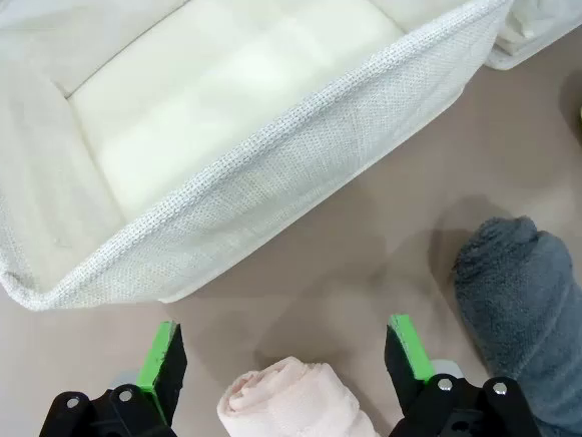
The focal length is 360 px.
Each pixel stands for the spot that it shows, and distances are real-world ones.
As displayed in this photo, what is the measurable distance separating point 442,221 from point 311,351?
4.92 inches

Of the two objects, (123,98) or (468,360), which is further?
(123,98)

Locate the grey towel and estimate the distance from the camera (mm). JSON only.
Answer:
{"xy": [531, 311], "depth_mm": 155}

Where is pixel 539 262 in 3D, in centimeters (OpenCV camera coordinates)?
(12.9, 2.2, 15.7)

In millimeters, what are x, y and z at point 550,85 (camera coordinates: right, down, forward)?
(221, -113, 239)

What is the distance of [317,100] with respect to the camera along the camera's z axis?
11.2cm

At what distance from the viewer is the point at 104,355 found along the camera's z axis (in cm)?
24.4

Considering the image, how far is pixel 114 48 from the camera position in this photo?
264 millimetres

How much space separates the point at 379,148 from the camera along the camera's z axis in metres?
0.204

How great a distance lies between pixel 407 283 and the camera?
23.1 centimetres

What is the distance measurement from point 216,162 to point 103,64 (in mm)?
244

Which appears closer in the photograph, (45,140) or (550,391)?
(550,391)

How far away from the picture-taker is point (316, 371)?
182mm

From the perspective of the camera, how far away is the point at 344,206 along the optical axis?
0.795 feet

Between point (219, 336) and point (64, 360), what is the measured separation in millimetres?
145

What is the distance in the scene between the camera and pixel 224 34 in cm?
26.6

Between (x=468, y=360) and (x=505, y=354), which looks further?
(x=468, y=360)

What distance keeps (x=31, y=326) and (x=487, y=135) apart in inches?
15.99
